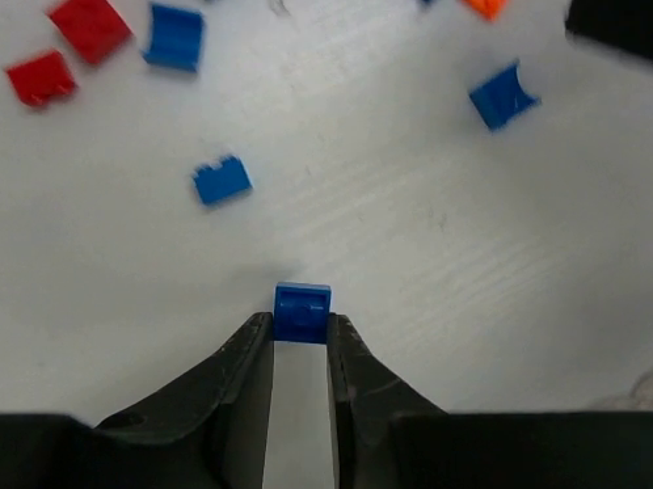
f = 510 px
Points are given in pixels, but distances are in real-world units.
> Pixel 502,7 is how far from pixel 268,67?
Around 3.2 inches.
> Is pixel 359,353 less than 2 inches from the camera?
No.
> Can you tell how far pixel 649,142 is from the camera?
Around 7.2 inches.
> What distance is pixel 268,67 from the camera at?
Around 6.4 inches.
